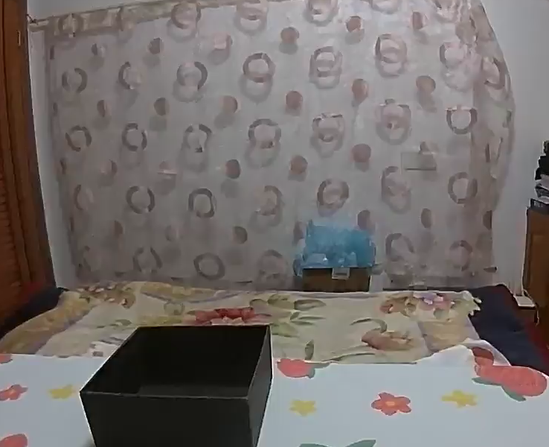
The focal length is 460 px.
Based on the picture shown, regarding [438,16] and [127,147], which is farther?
[127,147]

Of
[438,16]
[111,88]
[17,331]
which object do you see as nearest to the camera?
[17,331]

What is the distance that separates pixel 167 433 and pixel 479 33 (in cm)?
229.7

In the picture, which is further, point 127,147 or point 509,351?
point 127,147

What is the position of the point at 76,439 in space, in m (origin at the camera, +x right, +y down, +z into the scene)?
(-0.165, 0.173, 0.324)

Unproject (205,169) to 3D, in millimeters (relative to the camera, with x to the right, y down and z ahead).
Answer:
(-329, -271, 2234)

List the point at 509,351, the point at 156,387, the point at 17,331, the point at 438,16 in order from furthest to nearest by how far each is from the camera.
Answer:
the point at 438,16
the point at 17,331
the point at 509,351
the point at 156,387

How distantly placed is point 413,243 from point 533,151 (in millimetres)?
817

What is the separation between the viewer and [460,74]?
202.1 centimetres

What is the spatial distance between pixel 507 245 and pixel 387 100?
0.92 meters

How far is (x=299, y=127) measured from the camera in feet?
7.13

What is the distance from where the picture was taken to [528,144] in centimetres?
204.2

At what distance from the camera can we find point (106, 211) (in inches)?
90.65

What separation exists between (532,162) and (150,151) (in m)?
1.90

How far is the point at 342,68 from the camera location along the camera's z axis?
210.7 centimetres

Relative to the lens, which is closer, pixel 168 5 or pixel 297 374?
pixel 297 374

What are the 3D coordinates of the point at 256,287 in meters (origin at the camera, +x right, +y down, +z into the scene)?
(-0.092, 0.320, 2.299)

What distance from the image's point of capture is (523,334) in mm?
1111

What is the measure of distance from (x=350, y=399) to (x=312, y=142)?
74.38 inches

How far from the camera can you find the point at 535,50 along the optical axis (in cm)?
195.1

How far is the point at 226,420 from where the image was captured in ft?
0.94

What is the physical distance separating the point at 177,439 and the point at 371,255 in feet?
6.17

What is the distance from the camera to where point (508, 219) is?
2117 millimetres
